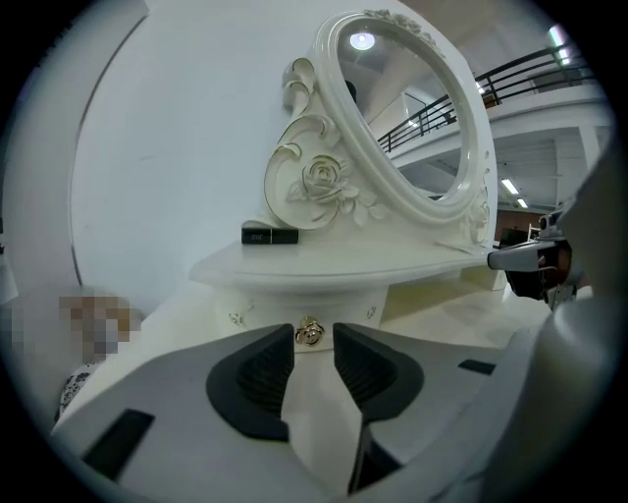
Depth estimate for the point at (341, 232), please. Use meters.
The depth is 0.232 m.

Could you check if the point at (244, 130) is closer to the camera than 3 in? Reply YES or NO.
NO.

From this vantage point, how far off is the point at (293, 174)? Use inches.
I'd estimate 7.6 in.

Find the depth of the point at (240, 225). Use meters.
It's about 0.205 m away.

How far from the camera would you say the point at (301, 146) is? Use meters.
0.192 m or so.

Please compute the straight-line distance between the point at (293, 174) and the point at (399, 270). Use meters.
About 0.177 m, straight-line.

